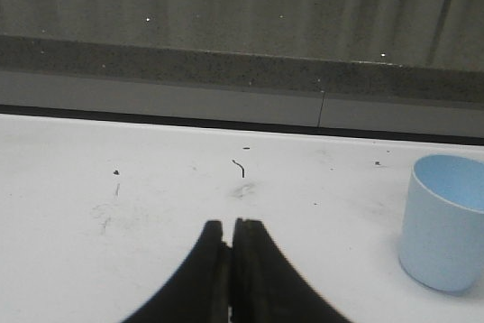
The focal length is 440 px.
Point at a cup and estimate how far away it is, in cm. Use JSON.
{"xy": [458, 222], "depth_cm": 30.0}
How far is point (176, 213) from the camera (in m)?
0.396
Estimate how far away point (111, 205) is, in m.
0.400
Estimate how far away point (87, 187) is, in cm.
42.2
